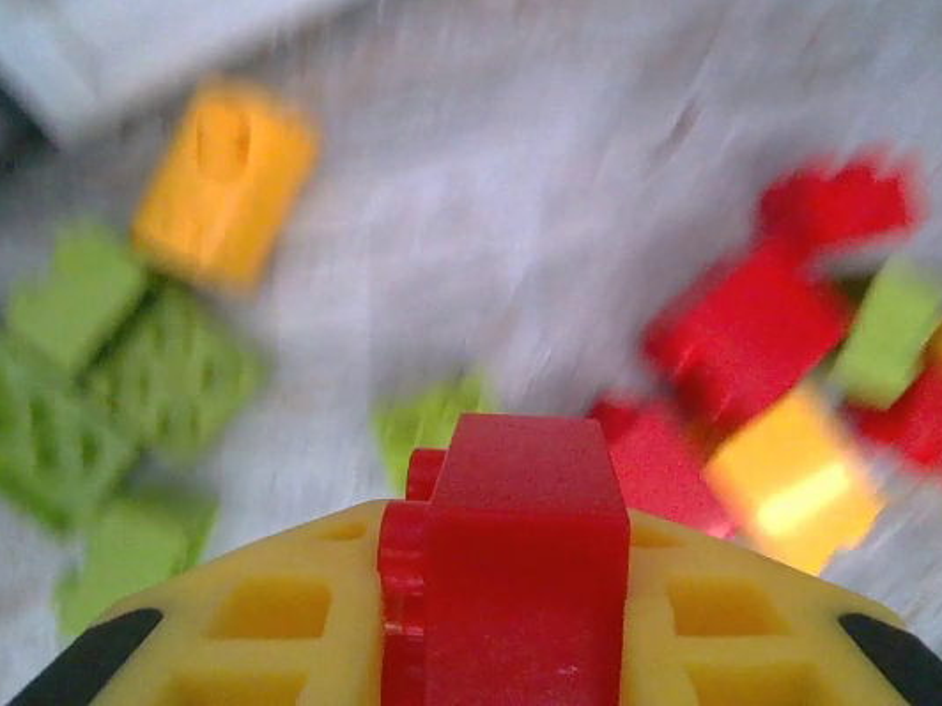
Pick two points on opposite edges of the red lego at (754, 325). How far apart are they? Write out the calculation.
Physical span ≈ 4.6 cm
Opposite edges: (677, 394), (810, 277)
Apparent span = √((810 - 677)² + (394 - 277)²) = 177 px
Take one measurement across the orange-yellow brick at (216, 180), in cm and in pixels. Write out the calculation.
Physical span ≈ 3.2 cm
Opposite edges: (166, 156), (284, 214)
Apparent span = √((284 - 166)² + (214 - 156)²) = 131 px
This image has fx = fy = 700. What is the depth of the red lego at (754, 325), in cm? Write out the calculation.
Distance = focal length · physical span / apparent span = 700 · 4.6 / 177 = 18.2 cm
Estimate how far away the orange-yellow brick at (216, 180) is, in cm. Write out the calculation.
Distance = focal length · physical span / apparent span = 700 · 3.2 / 131 = 17.1 cm
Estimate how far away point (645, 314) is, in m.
0.209
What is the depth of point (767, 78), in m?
0.220
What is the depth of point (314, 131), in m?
0.204
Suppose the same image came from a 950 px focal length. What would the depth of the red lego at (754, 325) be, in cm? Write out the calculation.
Distance = focal length · physical span / apparent span = 950 · 4.6 / 177 = 24.7 cm
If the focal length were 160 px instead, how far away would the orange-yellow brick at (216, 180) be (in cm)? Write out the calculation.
Distance = focal length · physical span / apparent span = 160 · 3.2 / 131 = 3.9 cm
